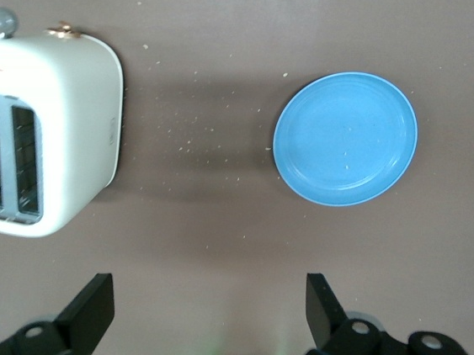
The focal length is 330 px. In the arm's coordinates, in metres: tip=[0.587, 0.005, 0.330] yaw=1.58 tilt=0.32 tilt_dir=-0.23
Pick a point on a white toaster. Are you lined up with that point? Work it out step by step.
White toaster: pixel (39, 131)
Spot straight below the gripper: (241, 109)
Offset right in the picture ≈ -0.199 m
Offset up in the picture ≈ 0.021 m, after correcting for the viewing angle (in raw pixels, the point is below the landing spot)
Picture right, in the arm's axes = (cos(yaw), sin(yaw)) = (cos(1.58), sin(1.58)) = (-0.009, 1.000)
Picture up, in the arm's axes = (-sin(yaw), cos(yaw)) = (-1.000, -0.009)
Move = offset right × picture right + offset up × picture up = -0.199 × (-0.009, 1.000) + 0.021 × (-1.000, -0.009) = (-0.019, -0.199) m
New position = tip + move = (0.587, 0.005) + (-0.019, -0.199) = (0.568, -0.194) m
Distance to move = √((-0.019)² + (-0.199)²) = 0.200 m
Lined up (within 0.02 m)? 0.200 ≥ 0.02, so no
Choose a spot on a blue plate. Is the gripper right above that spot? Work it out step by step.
Blue plate: pixel (347, 137)
Spot straight below the gripper: (241, 109)
Offset right in the picture ≈ 0.153 m
Offset up in the picture ≈ -0.040 m
Picture right, in the arm's axes = (cos(yaw), sin(yaw)) = (cos(1.58), sin(1.58)) = (-0.009, 1.000)
Picture up, in the arm's axes = (-sin(yaw), cos(yaw)) = (-1.000, -0.009)
Move = offset right × picture right + offset up × picture up = 0.153 × (-0.009, 1.000) + (-0.040) × (-1.000, -0.009) = (0.039, 0.153) m
New position = tip + move = (0.587, 0.005) + (0.039, 0.153) = (0.626, 0.158) m
Distance to move = √(0.039² + 0.153²) = 0.158 m
Lined up (within 0.02 m)? 0.158 ≥ 0.02, so no
